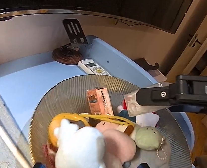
which one is more distant the orange box near (99, 102) or the pink plush near (120, 144) the orange box
The orange box near (99, 102) is how far from the pink plush near (120, 144)? around 0.086 m
What distance is there between the green plush near (147, 139) and the white pen near (8, 137)? around 0.215 m
How far away from the viewer does pixel (71, 167) sit? around 0.140 m
